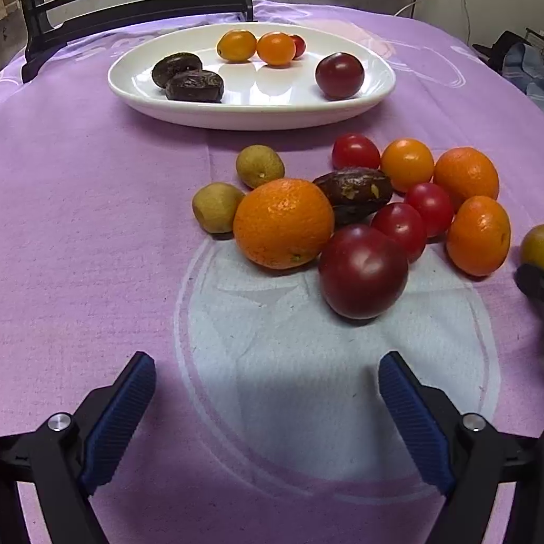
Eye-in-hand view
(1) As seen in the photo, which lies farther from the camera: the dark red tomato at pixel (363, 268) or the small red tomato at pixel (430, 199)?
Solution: Probably the small red tomato.
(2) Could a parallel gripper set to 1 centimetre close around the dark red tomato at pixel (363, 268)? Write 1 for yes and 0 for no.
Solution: 0
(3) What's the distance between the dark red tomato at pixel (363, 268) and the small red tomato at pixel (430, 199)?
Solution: My estimate is 7.2 centimetres.
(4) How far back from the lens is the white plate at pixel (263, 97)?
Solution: Around 24.0 centimetres.
